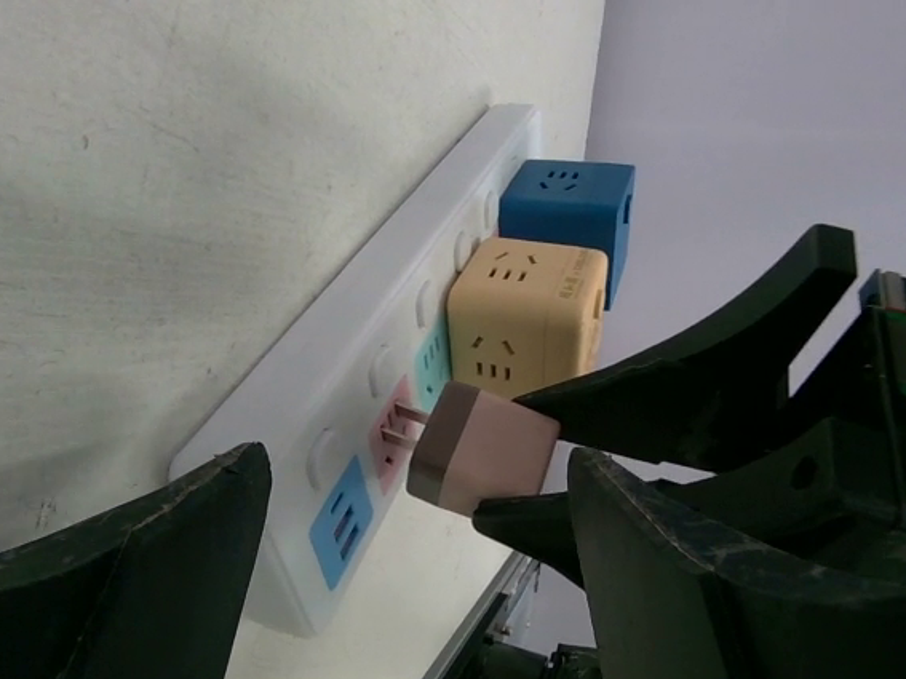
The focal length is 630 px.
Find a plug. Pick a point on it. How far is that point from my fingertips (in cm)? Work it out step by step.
Where the fingertips would meet: pixel (416, 460), depth ≈ 14.9 cm
Plug: pixel (484, 446), depth ≈ 21.3 cm
Ahead = object depth − fingertip depth = 21.3 − 14.9 = 6.4 cm
Right of the fingertips ≈ 2.1 cm
Down from the fingertips ≈ 0.3 cm
Distance = √(ahead² + right² + down²) = √(6.4² + 2.1² + 0.3²) = 6.7 cm
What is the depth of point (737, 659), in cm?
6.4
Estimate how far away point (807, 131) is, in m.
0.67
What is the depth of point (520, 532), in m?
0.20
